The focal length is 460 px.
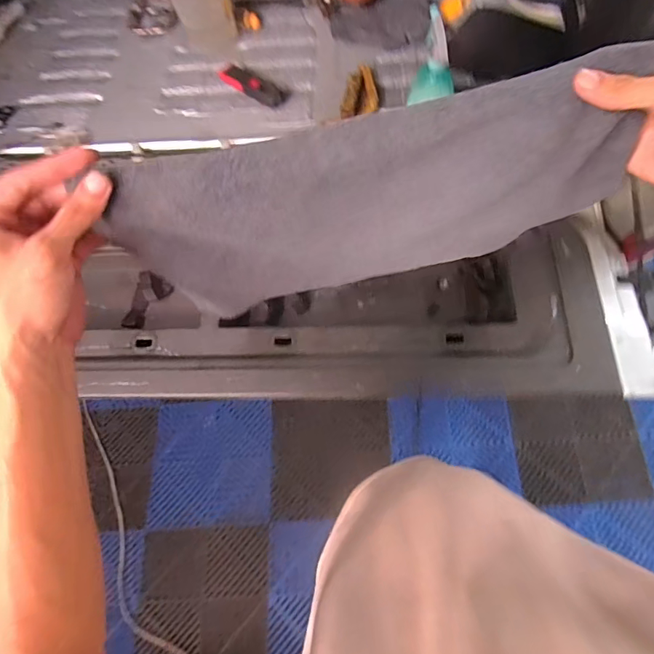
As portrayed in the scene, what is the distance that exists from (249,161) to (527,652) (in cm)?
35.6

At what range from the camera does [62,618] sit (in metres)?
0.324

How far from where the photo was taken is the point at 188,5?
974 millimetres

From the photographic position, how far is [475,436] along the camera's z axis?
4.779ft

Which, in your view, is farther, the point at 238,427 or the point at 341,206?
the point at 238,427

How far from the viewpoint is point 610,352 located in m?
0.670

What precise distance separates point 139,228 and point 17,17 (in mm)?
1217

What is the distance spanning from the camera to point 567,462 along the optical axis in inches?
55.02

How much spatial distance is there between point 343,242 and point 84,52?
1.044 m

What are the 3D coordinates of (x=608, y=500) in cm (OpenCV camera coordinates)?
(85.4, 52.3, 133.7)

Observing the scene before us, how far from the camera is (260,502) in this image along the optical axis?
1.486 metres

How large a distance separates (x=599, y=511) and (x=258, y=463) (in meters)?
1.064

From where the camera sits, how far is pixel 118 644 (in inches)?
53.43

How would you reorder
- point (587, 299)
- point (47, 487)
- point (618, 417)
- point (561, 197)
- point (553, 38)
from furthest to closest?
point (618, 417) → point (553, 38) → point (587, 299) → point (561, 197) → point (47, 487)

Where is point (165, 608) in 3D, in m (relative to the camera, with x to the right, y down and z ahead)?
(-0.470, 0.826, 1.406)

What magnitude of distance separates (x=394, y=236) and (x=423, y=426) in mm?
1166

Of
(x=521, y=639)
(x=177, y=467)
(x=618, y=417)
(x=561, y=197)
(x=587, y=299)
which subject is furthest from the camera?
(x=177, y=467)

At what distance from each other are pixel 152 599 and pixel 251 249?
1.407m

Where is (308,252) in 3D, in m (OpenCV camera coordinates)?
(-0.016, -0.070, 0.428)

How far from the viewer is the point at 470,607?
1.062 feet

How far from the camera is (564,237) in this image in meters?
0.748

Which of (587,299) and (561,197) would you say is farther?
(587,299)

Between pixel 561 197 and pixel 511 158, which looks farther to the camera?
pixel 561 197
